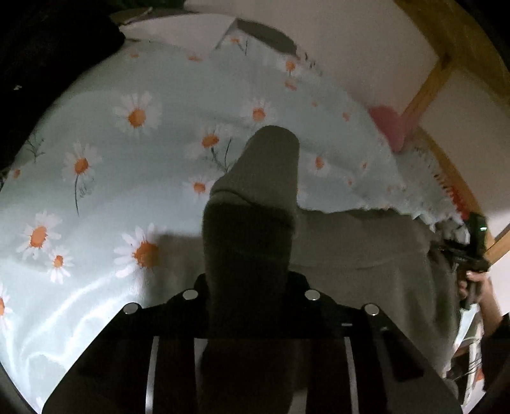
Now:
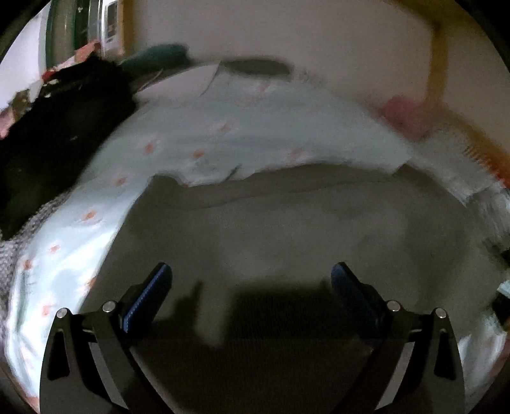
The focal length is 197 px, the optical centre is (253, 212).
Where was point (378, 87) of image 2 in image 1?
[367, 89]
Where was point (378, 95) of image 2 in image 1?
[364, 96]
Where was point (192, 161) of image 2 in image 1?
[202, 150]
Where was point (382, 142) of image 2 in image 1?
[382, 163]
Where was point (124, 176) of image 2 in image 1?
[91, 159]
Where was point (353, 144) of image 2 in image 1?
[364, 162]
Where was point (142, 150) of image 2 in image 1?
[124, 116]
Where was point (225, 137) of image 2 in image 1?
[251, 125]
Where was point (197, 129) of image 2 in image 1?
[214, 103]
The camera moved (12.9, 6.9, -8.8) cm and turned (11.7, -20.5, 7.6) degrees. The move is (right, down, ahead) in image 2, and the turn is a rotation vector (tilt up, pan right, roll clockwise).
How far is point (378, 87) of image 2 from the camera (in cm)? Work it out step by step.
Match in image 1: (367, 89)
Lens distortion: too large to triangulate
Depth ≈ 81.7 cm
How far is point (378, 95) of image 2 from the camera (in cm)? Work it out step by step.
Match in image 1: (364, 96)
Lens distortion: too large to triangulate
Depth ≈ 85.7 cm
